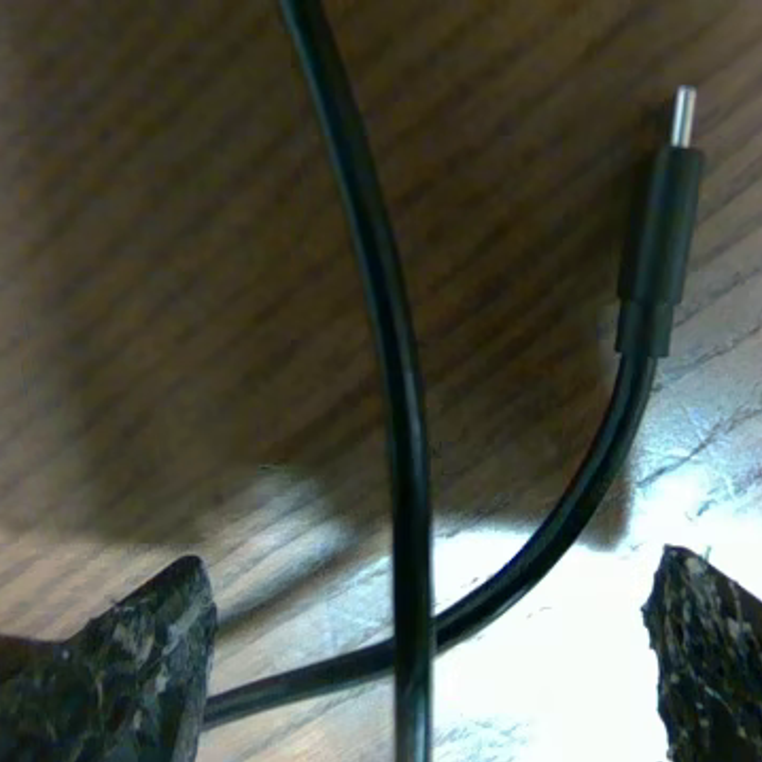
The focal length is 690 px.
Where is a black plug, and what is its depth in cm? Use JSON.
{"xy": [665, 211], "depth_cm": 8.6}
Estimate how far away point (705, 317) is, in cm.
9.6
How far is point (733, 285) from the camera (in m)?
0.094
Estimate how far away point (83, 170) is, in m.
0.091
